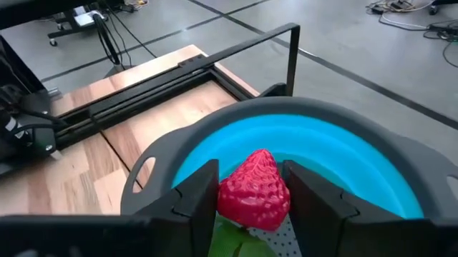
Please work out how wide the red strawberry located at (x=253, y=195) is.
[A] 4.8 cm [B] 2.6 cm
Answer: [B] 2.6 cm
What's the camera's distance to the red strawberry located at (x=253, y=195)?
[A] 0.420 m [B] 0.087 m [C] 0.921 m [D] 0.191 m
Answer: [B] 0.087 m
